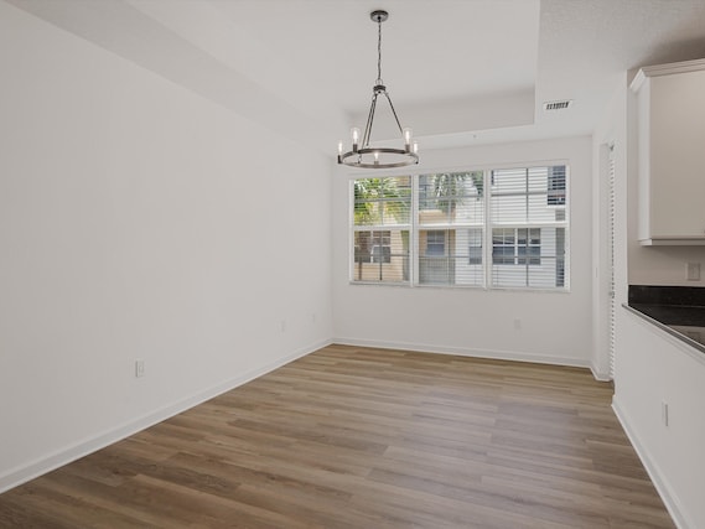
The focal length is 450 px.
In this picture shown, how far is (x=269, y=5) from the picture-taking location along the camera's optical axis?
3010 mm

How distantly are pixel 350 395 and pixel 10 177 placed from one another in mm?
2956

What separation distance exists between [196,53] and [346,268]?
12.2 feet

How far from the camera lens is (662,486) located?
7.74ft

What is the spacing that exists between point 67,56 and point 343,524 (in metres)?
3.14

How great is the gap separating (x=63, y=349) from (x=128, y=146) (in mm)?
1452

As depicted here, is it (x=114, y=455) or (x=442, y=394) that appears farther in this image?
(x=442, y=394)

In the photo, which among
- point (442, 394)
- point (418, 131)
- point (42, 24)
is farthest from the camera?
point (418, 131)

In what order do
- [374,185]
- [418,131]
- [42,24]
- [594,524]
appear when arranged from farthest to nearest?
[374,185], [418,131], [42,24], [594,524]

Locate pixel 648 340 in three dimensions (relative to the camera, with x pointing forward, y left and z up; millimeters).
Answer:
(2705, -1802, -459)

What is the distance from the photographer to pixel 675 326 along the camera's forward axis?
222 cm

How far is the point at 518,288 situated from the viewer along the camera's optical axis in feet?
17.6

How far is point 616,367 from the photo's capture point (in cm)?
370

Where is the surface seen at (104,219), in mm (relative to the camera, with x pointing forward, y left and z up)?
(3030, 1680, 303)

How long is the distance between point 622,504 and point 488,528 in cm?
76

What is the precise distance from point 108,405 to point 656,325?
342cm

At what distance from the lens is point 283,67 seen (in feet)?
12.7

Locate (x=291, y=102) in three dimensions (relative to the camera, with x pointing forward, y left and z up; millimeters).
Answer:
(4076, 554, 1484)

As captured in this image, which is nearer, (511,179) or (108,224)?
(108,224)

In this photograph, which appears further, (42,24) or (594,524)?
(42,24)

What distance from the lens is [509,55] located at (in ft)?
12.3

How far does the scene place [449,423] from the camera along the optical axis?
3.38m

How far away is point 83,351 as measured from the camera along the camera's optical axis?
114 inches
